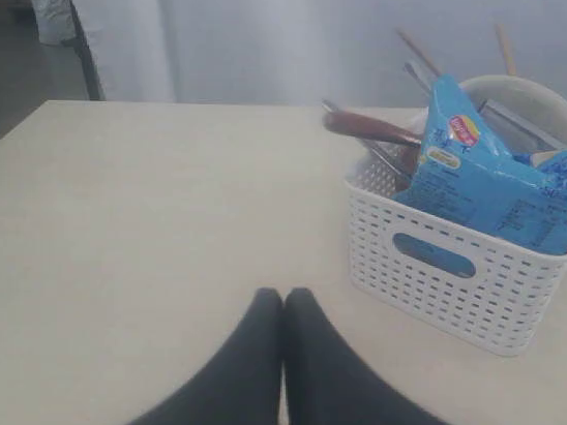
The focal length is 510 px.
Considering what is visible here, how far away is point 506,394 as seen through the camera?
32.2 centimetres

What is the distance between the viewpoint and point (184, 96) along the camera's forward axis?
3.311 ft

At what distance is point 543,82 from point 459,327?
2.523ft

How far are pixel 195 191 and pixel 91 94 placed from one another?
675 millimetres

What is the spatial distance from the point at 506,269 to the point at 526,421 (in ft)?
0.30

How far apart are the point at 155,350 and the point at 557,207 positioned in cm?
26.6

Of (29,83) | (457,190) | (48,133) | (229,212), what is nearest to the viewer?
(457,190)

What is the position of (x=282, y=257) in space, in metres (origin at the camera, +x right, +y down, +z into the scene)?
(0.000, 0.039, 0.432)

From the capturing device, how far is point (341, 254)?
435mm

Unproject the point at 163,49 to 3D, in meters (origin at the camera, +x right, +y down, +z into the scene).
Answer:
(-0.224, -0.307, 0.954)

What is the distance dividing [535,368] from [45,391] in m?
0.32

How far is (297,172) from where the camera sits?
1.824 ft

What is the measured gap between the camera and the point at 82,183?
537 millimetres

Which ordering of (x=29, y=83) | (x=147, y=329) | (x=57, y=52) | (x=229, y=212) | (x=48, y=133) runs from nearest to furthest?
(x=147, y=329), (x=229, y=212), (x=48, y=133), (x=29, y=83), (x=57, y=52)

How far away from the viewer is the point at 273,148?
0.60 metres

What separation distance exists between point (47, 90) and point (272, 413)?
7.638 feet

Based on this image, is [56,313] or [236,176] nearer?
[56,313]

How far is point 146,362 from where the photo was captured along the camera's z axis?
0.34 metres

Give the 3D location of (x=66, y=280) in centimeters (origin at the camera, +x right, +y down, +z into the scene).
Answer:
(-17.3, 5.4, 41.3)

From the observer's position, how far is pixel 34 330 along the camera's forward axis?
1.212ft

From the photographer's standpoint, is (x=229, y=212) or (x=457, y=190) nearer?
(x=457, y=190)

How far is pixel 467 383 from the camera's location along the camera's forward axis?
0.33 metres

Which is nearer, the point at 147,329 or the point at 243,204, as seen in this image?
the point at 147,329
